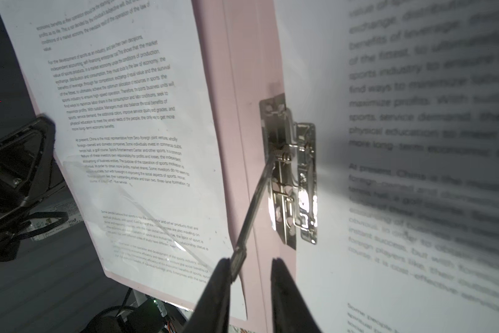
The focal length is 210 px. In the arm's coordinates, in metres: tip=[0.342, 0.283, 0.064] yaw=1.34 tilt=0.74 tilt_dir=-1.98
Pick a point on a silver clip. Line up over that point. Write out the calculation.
Silver clip: at (289, 176)
Where the gripper would land: (298, 220)
Gap right in the picture ≈ -0.007 m
Gap up in the picture ≈ 0.025 m
Picture right, in the arm's axes = (cos(yaw), sin(yaw)) = (cos(1.34), sin(1.34)) = (0.229, 0.973)
Picture up, in the arm's axes = (-sin(yaw), cos(yaw)) = (-0.973, 0.229)
Move = gap right * picture right + gap up * picture up = -0.007 * (0.229, 0.973) + 0.025 * (-0.973, 0.229) = (-0.026, -0.001) m
Goal = tip + move = (0.342, 0.283) + (-0.026, -0.001) = (0.316, 0.282) m
Length of the move = sqrt((-0.026)^2 + (-0.001)^2) = 0.026 m
Lined up before the move (within 0.02 m)? 0.026 >= 0.02, so no
